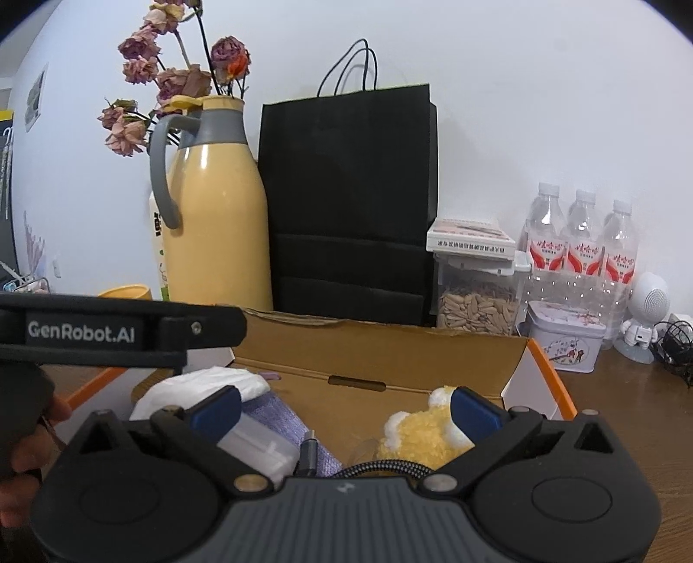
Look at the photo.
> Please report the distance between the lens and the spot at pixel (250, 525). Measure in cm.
4.3 cm or so.
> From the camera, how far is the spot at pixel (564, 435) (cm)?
I'd say 6.9 cm.
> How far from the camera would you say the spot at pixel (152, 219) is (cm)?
43.2 cm or so.
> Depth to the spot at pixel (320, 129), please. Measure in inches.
It's about 14.9 in away.
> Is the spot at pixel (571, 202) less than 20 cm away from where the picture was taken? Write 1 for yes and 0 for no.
0
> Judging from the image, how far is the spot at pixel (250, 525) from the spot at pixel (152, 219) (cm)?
Straight line: 52.2 cm.
